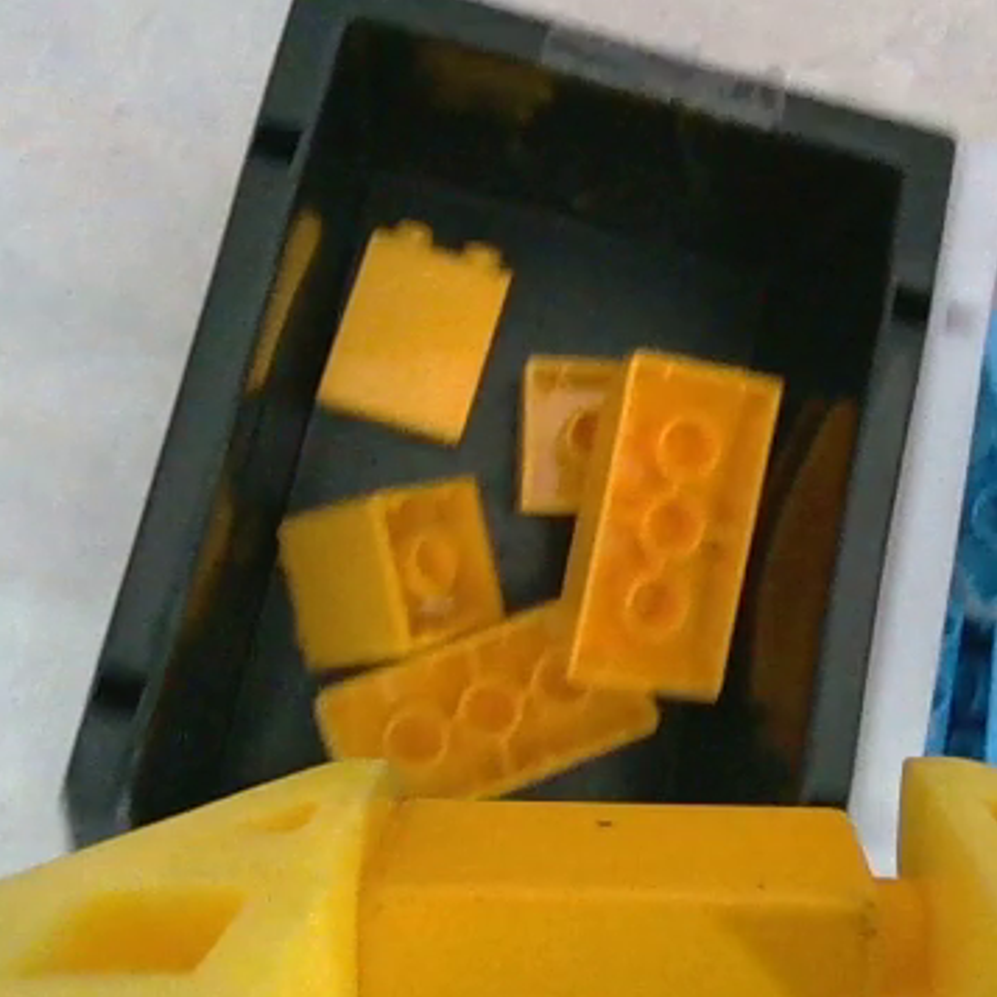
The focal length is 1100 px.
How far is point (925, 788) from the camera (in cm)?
8.2
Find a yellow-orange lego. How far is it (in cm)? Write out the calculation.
Pixel: (660, 554)
Opposite edges: (632, 687), (698, 364)
Apparent size = √((698 − 632)² + (687 − 364)²) = 330 px
True size ≈ 6.4 cm
Distance = focal length × true size / apparent size = 1100 × 6.4 / 330 = 21.3 cm
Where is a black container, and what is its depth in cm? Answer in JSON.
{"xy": [671, 205], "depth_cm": 23.5}
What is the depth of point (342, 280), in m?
0.243
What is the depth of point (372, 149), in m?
0.238
